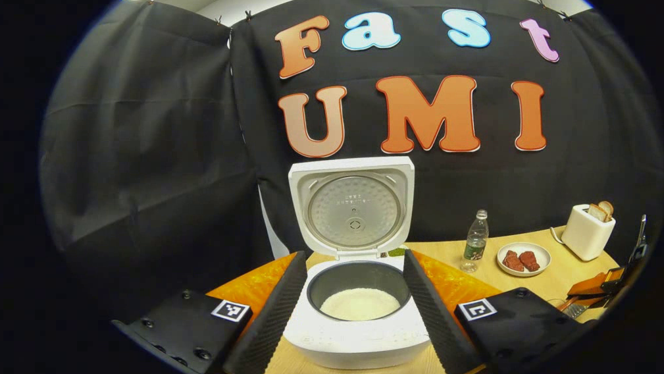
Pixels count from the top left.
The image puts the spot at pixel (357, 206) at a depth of 439 mm.
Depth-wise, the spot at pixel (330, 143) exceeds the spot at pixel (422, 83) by 257 mm.
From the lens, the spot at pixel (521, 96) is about 460 mm away.
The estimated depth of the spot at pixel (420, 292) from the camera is 101 mm.
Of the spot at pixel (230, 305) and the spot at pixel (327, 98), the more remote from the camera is the spot at pixel (327, 98).
